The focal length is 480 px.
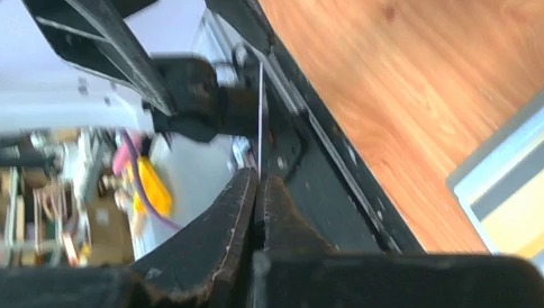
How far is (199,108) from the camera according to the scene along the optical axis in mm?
493

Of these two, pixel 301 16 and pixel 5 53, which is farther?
pixel 5 53

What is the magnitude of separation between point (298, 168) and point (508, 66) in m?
0.257

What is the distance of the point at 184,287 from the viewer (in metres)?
0.064

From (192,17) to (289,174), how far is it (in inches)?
16.03

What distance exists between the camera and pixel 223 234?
0.307 ft

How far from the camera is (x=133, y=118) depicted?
19.35 inches

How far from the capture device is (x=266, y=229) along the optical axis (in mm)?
94

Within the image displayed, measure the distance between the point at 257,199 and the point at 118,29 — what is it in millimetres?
101

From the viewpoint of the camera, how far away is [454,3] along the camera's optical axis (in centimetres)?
36.0

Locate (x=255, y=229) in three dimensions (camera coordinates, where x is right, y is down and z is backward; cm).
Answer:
(-0.3, 1.6, -10.2)

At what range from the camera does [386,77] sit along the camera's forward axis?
41.8cm

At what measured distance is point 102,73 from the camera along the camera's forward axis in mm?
215

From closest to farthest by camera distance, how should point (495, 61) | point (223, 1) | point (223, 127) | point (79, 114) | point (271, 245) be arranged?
1. point (271, 245)
2. point (223, 1)
3. point (495, 61)
4. point (79, 114)
5. point (223, 127)

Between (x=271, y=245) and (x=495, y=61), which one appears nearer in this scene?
(x=271, y=245)

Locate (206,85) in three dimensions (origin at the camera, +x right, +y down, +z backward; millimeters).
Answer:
(-70, -72, -510)

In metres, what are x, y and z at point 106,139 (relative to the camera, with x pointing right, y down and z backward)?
(-0.477, -0.042, -1.394)

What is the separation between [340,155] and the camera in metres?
0.475

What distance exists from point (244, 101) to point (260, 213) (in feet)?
1.488

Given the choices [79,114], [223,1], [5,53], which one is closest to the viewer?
[223,1]

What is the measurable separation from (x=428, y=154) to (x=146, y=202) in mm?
630

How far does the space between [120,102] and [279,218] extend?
0.415 meters

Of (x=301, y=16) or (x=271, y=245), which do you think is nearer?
(x=271, y=245)
